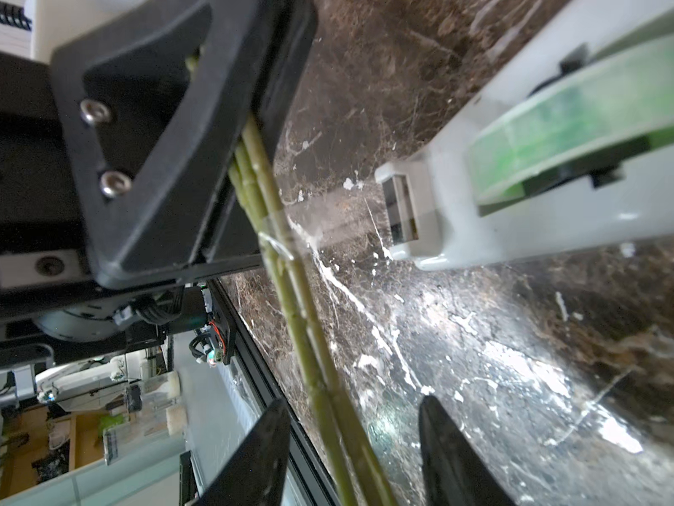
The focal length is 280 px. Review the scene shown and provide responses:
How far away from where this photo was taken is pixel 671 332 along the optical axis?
0.270 ft

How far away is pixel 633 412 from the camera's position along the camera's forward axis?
3.56 inches

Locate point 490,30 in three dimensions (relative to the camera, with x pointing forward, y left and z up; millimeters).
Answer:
(117, -66, 89)

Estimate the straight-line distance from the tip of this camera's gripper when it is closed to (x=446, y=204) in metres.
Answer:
0.077

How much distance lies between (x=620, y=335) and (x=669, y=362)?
0.013 meters

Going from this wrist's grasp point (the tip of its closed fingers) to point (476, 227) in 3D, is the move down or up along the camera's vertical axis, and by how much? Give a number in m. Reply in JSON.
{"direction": "up", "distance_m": 0.059}

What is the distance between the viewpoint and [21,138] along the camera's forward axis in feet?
0.282

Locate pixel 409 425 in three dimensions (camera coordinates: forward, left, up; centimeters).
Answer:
(16.9, -4.4, -9.7)

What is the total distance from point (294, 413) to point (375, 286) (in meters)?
0.179

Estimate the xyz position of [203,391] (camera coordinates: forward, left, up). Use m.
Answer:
(0.560, 0.254, -0.248)

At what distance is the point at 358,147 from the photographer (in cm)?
18.6

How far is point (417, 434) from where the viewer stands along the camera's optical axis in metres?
0.165

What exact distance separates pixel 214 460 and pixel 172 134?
64.1 centimetres

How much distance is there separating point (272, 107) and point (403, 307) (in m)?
0.127

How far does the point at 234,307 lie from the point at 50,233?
333mm

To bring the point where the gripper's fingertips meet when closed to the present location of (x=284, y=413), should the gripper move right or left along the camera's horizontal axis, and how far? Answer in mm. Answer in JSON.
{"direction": "left", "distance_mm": 23}

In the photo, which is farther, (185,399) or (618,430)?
(185,399)

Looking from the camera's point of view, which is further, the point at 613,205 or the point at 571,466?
the point at 571,466

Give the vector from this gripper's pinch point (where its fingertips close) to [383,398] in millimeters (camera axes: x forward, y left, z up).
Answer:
(90, -25, -39)

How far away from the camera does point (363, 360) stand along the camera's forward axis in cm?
19.8

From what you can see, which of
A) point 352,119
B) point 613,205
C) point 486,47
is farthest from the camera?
point 352,119

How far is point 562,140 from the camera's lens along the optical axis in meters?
0.061

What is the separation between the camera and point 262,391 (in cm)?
34.0

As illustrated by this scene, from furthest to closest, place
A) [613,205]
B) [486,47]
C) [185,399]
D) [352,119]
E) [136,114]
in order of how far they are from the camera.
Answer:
1. [185,399]
2. [352,119]
3. [486,47]
4. [136,114]
5. [613,205]

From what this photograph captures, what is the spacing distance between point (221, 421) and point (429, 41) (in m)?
0.545

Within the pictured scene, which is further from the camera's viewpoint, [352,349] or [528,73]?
[352,349]

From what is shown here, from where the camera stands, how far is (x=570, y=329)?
0.336 feet
